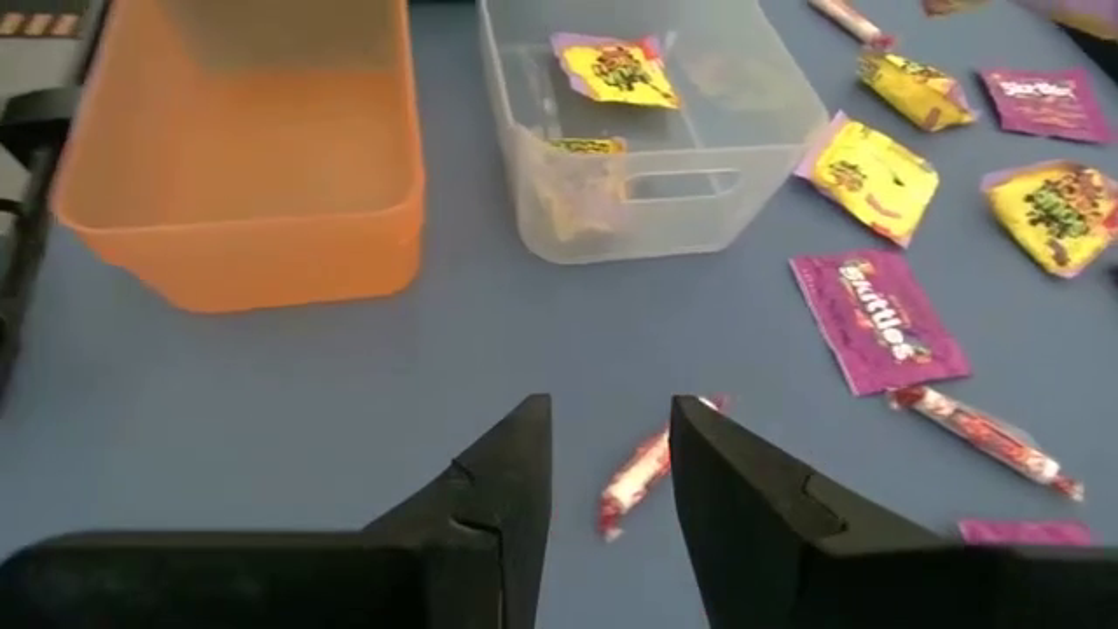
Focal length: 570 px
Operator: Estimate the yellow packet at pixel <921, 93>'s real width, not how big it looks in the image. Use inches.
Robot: Around 1.5 in
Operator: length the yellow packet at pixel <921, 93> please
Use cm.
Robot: Around 8.1 cm
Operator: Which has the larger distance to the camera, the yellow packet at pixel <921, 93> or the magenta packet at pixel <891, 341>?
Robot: The yellow packet
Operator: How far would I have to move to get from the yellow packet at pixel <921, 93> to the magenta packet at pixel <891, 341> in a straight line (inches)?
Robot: Around 7.7 in
